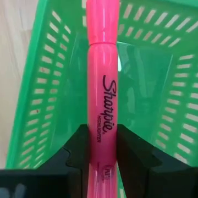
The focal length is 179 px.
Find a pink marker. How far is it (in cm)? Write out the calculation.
Location: (102, 94)
Edges: (87, 99), (117, 99)
Size in the image = 117 - 87 = 30 px
Real size: about 1.5 cm
Distance from the camera = focal length * real size / size in the image = 179 * 1.5 / 30 = 8.9 cm
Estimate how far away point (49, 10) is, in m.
0.101
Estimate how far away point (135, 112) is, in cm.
15.7
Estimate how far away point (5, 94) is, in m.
0.163
